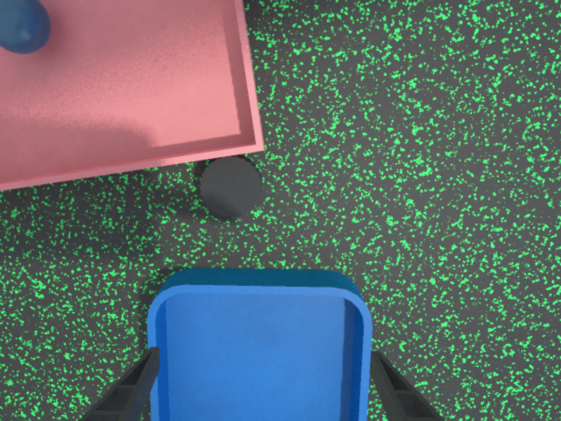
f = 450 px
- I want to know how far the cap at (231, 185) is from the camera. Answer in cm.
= 29.4
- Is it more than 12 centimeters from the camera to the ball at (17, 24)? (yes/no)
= Yes
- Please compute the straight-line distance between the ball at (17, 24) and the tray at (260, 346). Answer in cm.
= 26.2
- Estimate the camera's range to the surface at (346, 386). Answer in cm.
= 34.2
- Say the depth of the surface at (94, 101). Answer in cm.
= 29.7
